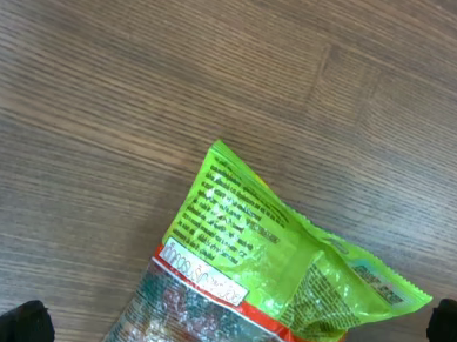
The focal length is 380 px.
1. Measure the gap from the fingertips to the green packet at <259, 286>. I need it in meters.
0.097
